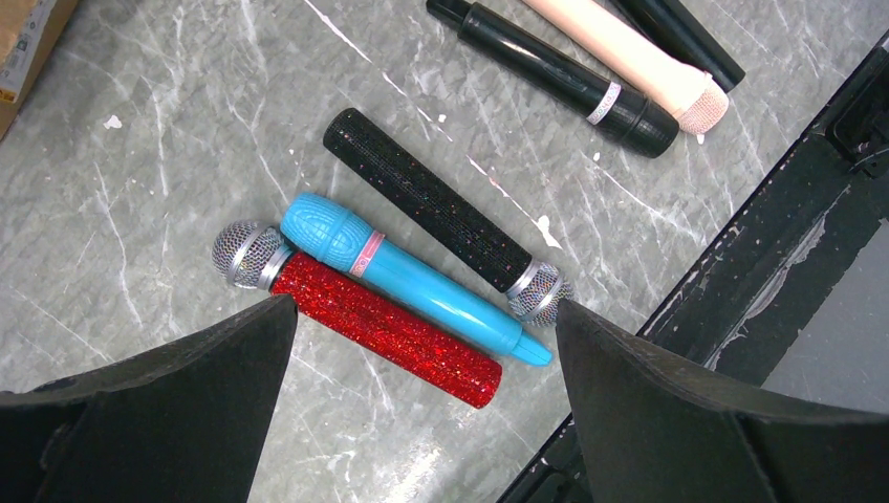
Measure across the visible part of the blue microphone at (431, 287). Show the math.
True span ≈ 22.7 cm
Endpoints: (287, 210), (545, 348)
Span in the image = √((545 − 287)² + (348 − 210)²) = 293 px
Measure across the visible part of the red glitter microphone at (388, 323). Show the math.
True span ≈ 23.1 cm
Endpoints: (217, 237), (500, 379)
Span in the image = √((500 − 217)² + (379 − 237)²) = 317 px
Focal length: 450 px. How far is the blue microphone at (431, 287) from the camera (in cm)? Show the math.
Distance from the camera = focal length × true span ÷ span in the image = 450 × 22.7 ÷ 293 = 34.9 cm
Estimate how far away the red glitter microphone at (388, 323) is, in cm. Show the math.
Distance from the camera = focal length × true span ÷ span in the image = 450 × 23.1 ÷ 317 = 32.8 cm
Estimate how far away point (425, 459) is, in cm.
37.0
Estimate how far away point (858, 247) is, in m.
0.434
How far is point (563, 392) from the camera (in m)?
0.389
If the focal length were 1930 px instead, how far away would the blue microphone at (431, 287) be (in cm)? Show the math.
Distance from the camera = focal length × true span ÷ span in the image = 1930 × 22.7 ÷ 293 = 149.5 cm
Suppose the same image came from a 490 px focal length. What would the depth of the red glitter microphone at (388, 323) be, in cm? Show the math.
Distance from the camera = focal length × true span ÷ span in the image = 490 × 23.1 ÷ 317 = 35.7 cm
